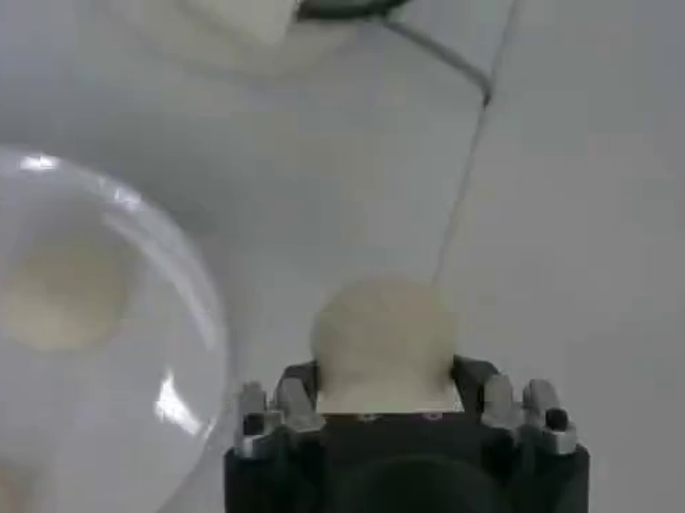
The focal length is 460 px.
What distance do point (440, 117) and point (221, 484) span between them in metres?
0.442

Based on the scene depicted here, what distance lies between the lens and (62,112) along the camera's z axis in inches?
13.93

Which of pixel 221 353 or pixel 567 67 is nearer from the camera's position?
pixel 221 353

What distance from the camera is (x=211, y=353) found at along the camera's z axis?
391 millimetres

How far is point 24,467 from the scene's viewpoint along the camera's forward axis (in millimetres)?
345

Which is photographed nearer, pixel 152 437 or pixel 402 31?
pixel 152 437

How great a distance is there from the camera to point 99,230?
35.2cm

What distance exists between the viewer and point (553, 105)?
594mm

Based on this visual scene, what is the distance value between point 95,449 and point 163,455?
52mm

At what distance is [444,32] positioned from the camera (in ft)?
1.708

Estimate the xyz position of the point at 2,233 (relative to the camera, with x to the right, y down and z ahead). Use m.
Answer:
(-0.239, -0.016, 0.331)

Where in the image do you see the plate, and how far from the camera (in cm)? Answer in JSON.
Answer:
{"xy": [184, 321], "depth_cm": 38.4}

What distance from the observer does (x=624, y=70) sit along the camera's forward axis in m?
0.663

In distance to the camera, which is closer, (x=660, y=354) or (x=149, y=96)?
(x=149, y=96)

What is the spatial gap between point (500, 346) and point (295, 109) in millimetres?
375

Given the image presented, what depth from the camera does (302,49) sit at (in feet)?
1.394

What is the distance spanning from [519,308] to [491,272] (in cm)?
7.0

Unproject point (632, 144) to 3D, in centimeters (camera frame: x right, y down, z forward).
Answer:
(44.9, -17.4, 67.7)
